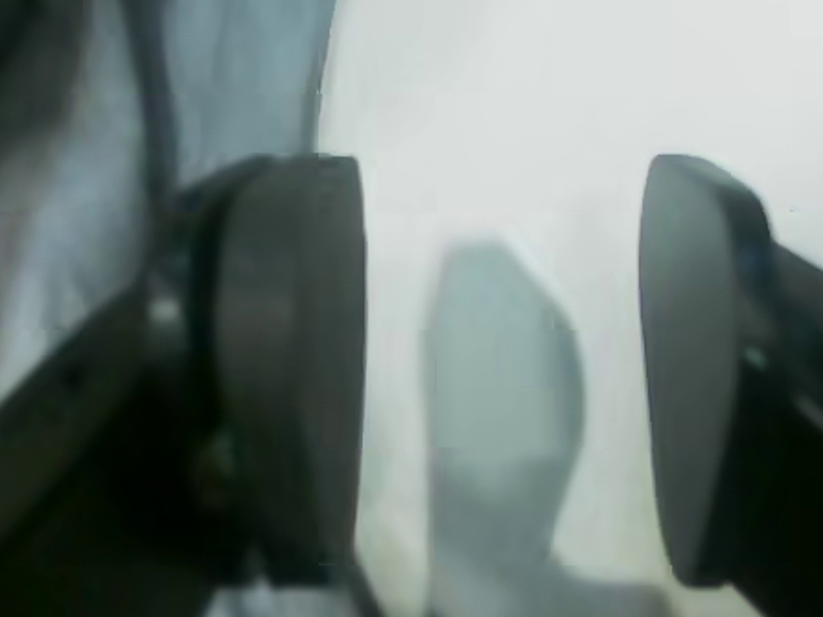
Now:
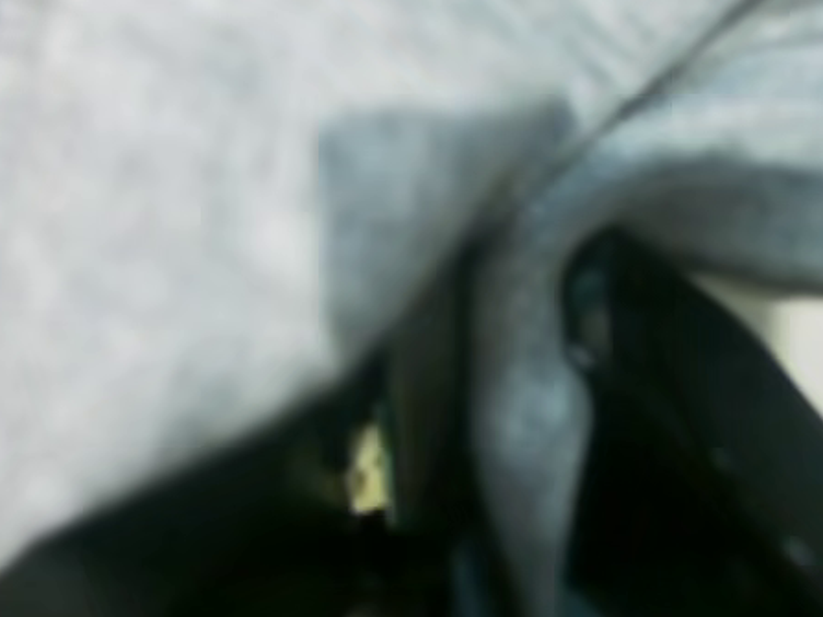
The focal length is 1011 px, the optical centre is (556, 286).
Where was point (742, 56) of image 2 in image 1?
out of view
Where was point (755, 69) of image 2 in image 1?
out of view
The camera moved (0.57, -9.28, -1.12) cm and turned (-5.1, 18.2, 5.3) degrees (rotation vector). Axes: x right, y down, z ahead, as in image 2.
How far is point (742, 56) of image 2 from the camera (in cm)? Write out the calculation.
Match in image 1: out of view, so can't triangulate
Depth by eye ≈ 11.0 cm
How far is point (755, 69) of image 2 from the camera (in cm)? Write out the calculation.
Match in image 1: out of view, so can't triangulate
Depth by eye ≈ 11.0 cm
